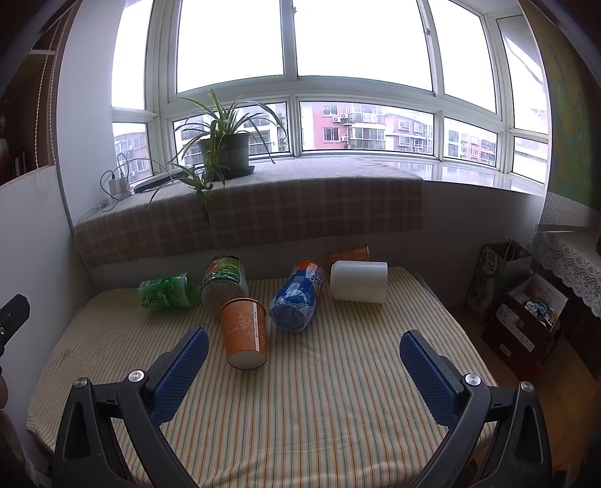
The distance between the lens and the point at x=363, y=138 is 1.16 m.
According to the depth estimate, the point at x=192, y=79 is 0.84 m from the camera.
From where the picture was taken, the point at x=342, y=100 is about 1.02 m away.
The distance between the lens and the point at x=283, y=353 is 0.32 m.
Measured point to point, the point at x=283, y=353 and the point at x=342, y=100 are 1.24 m apart.
